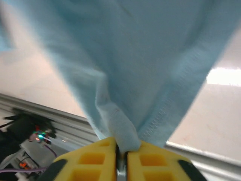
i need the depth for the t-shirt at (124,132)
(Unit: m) 0.077 metres
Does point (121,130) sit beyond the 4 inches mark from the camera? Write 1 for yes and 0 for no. 0
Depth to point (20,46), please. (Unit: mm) 280 millimetres
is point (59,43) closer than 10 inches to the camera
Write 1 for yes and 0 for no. 1
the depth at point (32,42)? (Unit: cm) 25.5 centimetres
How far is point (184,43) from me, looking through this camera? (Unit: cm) 13.4 centimetres
